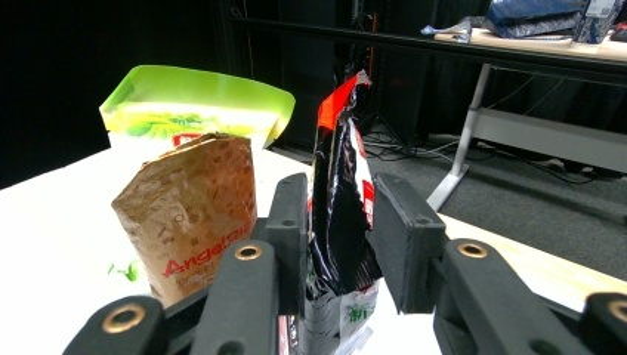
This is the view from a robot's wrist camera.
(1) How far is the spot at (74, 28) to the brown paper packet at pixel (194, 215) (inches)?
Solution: 45.6 in
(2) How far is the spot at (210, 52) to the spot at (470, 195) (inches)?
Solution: 54.3 in
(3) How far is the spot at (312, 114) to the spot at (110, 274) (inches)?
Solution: 56.7 in
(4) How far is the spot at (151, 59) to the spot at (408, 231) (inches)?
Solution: 55.1 in
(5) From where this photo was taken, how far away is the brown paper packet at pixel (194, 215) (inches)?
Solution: 7.7 in
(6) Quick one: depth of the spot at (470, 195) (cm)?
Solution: 153.8 cm
